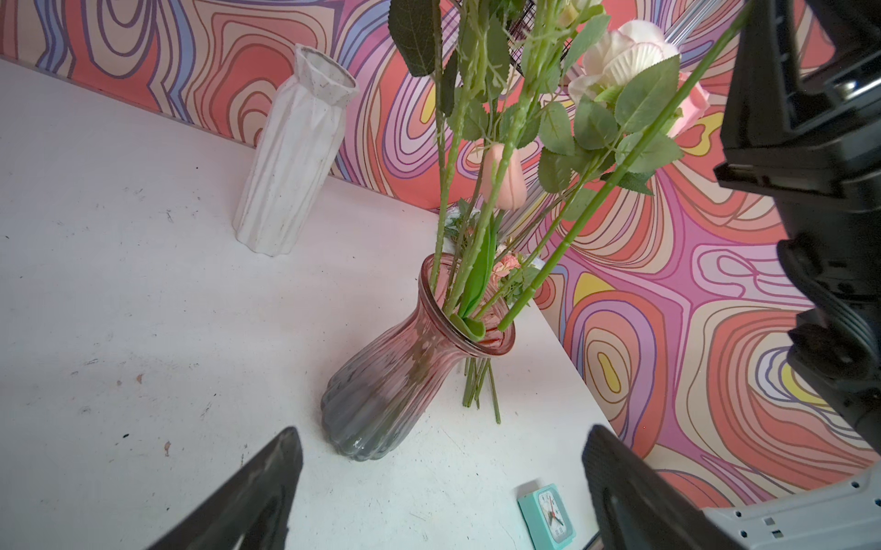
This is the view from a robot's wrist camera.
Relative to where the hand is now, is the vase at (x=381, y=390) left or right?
Left
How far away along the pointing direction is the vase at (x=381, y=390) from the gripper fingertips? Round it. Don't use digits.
Fifteen centimetres
